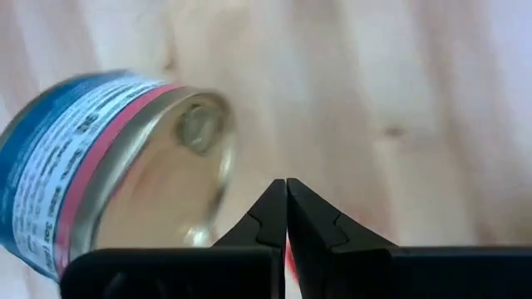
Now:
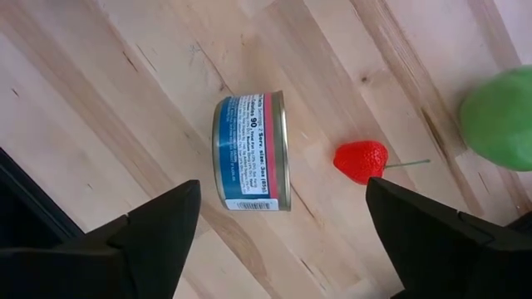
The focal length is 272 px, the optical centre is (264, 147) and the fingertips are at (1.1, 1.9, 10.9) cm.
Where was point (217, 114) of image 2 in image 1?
[57, 86]
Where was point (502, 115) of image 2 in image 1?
out of view
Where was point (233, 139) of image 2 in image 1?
[33, 139]
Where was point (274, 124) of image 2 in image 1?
[117, 141]
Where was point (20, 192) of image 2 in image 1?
out of view
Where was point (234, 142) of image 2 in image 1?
[31, 147]
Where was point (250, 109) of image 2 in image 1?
[109, 96]
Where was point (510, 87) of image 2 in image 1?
out of view
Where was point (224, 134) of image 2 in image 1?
[28, 124]
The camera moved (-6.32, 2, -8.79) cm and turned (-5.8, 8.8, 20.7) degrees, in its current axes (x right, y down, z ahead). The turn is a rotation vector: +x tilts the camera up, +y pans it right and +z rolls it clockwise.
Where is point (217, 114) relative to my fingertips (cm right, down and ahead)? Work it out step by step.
Match in image 1: (57, 86)
Lens distortion: small
Corrected for the turn = (57, 86) rotated by (5.8, -8.8, -20.7) degrees = (-37, 145)
Shift in x = -37 - 217 = -254 px
Pixels from centre = -37 - 264 = -301 px
Depth = (focal length · move right - pixels from centre · move ahead) / shift = (272 · (-6.32) - (-301) · (-8.79)) / (-254) = (-1719.04 - 2645.79) / (-254) = -4364.83 / (-254) = 17.2 cm
Right of the camera = (x - centre x) · depth / focal length = (217 - 264) · 17.2 / 272 = -3.0 cm
Down from the camera = (y - centre y) · depth / focal length = (114 - 147) · 17.2 / 272 = -2.1 cm
Offset = (right, down, depth) - fingertips = (-3.0, -2.1, 17.2) - (1.1, 1.9, 10.9) = (-4.1, -4.0, 6.3) cm
Between the fingers? no
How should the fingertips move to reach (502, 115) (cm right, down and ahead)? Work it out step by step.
Match in image 1: out of view, so can't triangulate
Depth ≈ 18.8 cm
Right of the camera ≈ 16.7 cm
Down from the camera ≈ -2.2 cm
Offset = (right, down, depth) - fingertips = (16.7, -2.2, 18.8) - (1.1, 1.9, 10.9) = (15.6, -4.1, 7.9) cm
Between the fingers? no
